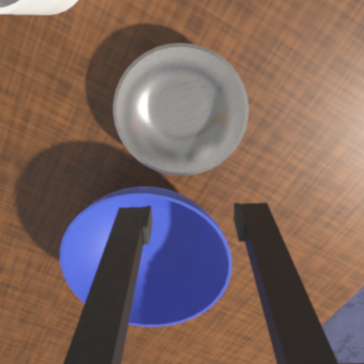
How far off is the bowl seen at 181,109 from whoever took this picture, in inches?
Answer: 12.3 inches
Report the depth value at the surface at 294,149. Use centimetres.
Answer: 33.3 centimetres
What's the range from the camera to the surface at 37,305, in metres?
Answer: 0.454 metres
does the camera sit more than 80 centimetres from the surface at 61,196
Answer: No
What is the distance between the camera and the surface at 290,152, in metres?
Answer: 0.335 metres
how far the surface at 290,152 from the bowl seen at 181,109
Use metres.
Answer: 0.127 metres
